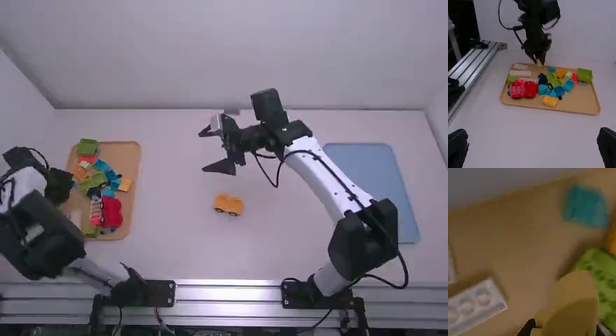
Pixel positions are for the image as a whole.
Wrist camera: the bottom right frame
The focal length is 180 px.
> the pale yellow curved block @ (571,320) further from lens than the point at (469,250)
no
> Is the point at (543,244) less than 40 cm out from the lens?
yes
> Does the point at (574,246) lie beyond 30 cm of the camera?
no
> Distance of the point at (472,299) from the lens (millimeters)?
It's about 159 mm away.
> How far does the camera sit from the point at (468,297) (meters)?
Somewhere near 0.158 m.
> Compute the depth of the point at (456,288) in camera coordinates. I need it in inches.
Close to 6.5 in.
